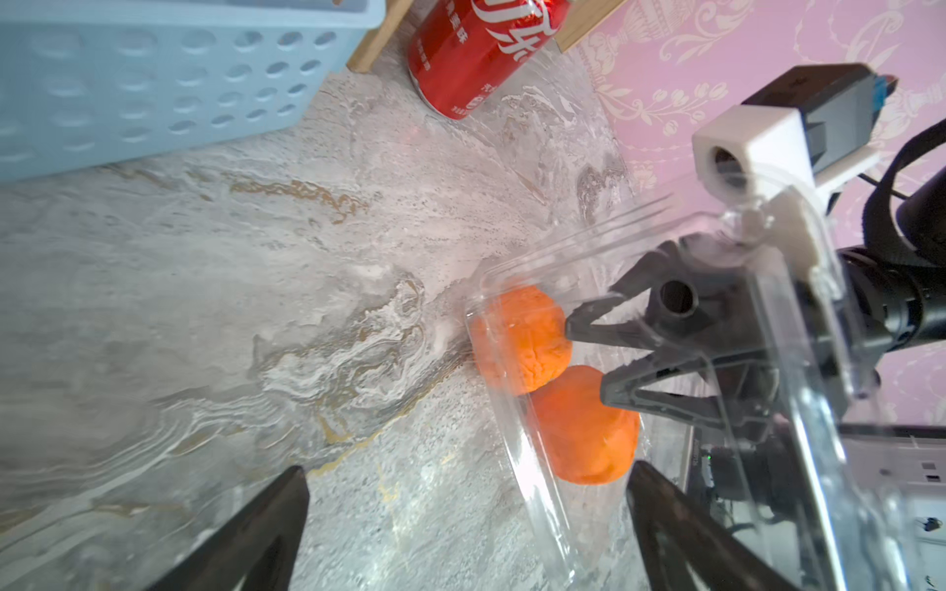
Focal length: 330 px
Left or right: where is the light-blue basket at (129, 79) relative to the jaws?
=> The answer is left.
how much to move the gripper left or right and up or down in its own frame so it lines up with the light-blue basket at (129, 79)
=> It's 0.100 m left and 0.096 m up in the gripper's frame.
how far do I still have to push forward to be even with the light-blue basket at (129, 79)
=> That'd be 0.051 m.
